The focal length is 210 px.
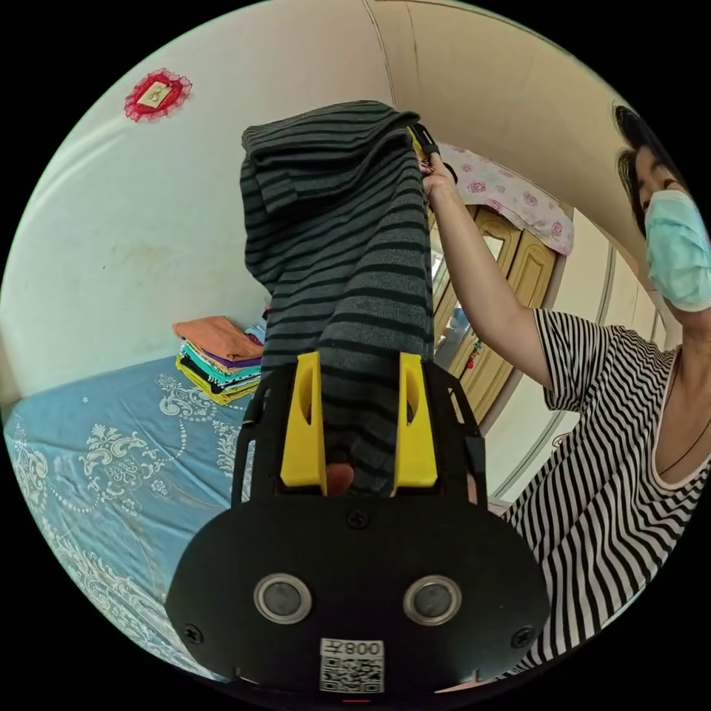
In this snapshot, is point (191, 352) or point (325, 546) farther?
point (191, 352)

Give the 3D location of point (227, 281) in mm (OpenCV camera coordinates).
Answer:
(-701, -425, 930)

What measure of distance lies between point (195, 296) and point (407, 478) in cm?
117.8

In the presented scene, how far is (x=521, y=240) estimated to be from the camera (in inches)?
52.17

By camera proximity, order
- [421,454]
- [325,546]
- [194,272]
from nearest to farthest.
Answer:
[325,546] < [421,454] < [194,272]

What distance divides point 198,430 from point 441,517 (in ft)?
3.351

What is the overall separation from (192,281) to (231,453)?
802 millimetres

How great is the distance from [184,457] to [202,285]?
2.579 feet

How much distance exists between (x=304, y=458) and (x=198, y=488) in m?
0.803

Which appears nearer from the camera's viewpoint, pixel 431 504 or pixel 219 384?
pixel 431 504

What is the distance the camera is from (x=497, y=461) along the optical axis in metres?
1.796

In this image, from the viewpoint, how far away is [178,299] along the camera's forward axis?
0.743m

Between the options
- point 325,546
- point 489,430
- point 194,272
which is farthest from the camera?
point 489,430

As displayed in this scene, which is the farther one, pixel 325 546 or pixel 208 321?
pixel 208 321

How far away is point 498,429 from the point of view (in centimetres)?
172.4

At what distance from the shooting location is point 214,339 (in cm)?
81.6

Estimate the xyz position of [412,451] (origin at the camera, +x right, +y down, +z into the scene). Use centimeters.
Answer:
(1.9, 3.3, 7.0)

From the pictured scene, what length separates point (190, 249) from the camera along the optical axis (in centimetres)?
65.5

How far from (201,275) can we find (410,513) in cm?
115.7

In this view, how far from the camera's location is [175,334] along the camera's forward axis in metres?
0.818

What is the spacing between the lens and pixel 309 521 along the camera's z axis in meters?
0.046

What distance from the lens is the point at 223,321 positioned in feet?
3.072

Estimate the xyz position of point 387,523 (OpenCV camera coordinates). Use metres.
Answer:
(0.008, 0.043, 0.046)
